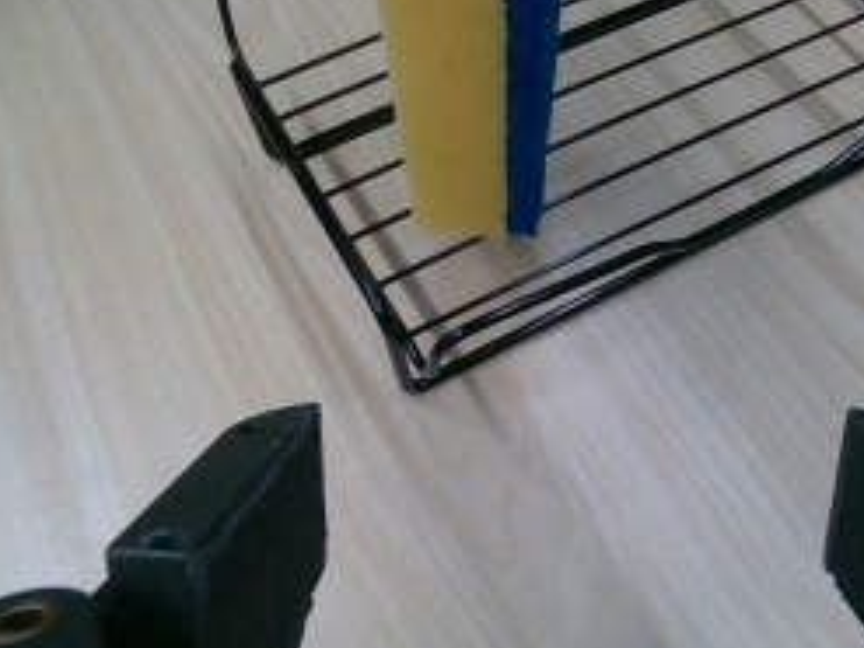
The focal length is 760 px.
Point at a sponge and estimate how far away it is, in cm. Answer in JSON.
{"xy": [470, 26], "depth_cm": 14.9}
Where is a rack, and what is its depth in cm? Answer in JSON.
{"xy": [680, 159], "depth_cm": 26.8}
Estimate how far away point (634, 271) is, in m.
0.24
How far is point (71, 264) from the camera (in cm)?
25.2
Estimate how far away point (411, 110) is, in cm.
17.0
